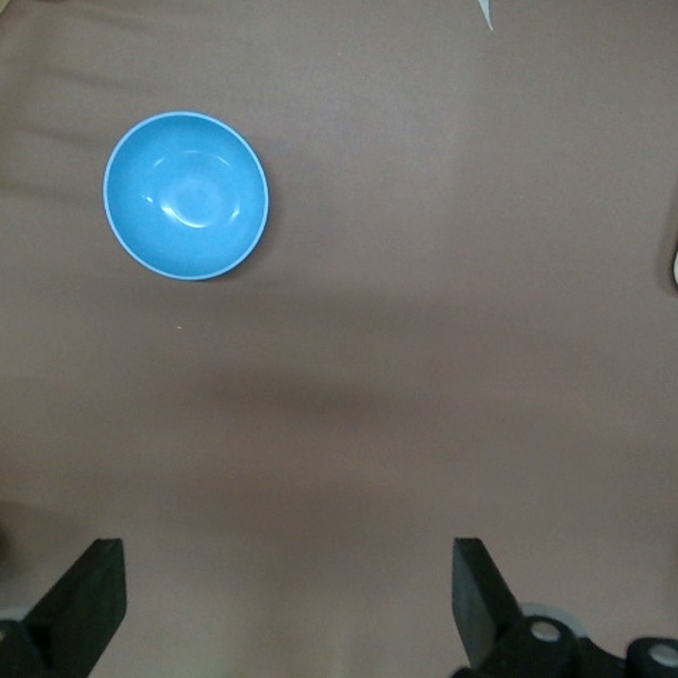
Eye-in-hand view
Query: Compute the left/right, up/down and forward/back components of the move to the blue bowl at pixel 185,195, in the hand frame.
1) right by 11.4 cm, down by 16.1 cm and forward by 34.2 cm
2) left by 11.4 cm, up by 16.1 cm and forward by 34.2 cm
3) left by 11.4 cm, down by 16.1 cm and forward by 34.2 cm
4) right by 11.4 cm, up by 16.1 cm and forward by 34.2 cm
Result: 2) left by 11.4 cm, up by 16.1 cm and forward by 34.2 cm
